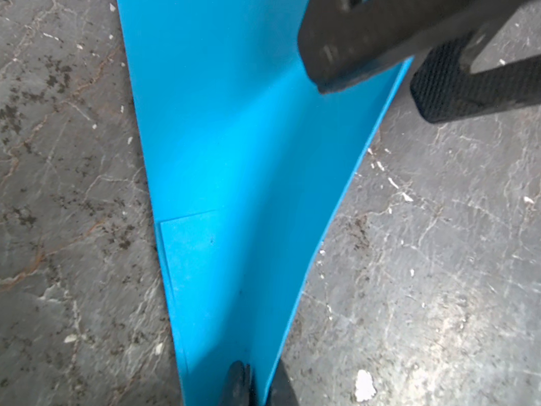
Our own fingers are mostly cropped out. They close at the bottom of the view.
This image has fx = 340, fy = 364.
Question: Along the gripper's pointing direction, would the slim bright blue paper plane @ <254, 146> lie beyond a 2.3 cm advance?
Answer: yes

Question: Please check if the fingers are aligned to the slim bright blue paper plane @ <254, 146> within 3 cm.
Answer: no

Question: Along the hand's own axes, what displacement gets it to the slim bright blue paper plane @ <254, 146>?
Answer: right 0.1 cm, up 4.9 cm, forward 4.5 cm

